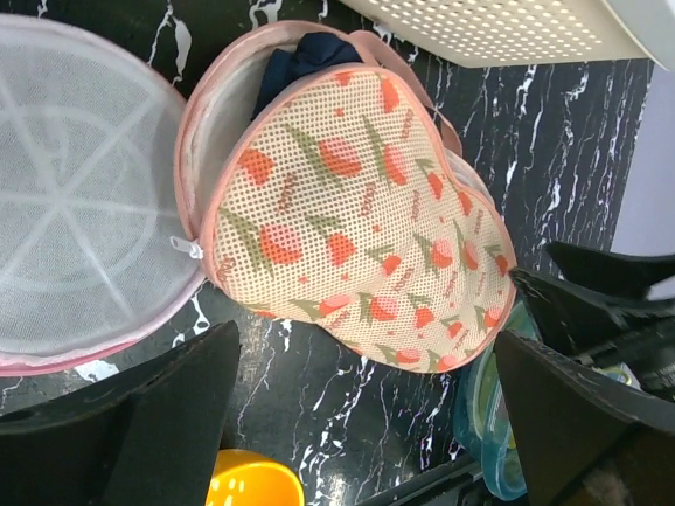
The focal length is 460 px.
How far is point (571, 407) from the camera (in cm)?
9.4
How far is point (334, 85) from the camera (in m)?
0.257
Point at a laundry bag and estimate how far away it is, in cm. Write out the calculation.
Position in the image: (91, 274)
Edges: (102, 39), (102, 357)
Size in pixels = 357 − 39 = 318 px
Physical size ≈ 15.4 cm
Distance = focal length × physical size ÷ size in pixels = 460 × 15.4 ÷ 318 = 22.3 cm
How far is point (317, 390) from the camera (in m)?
0.380
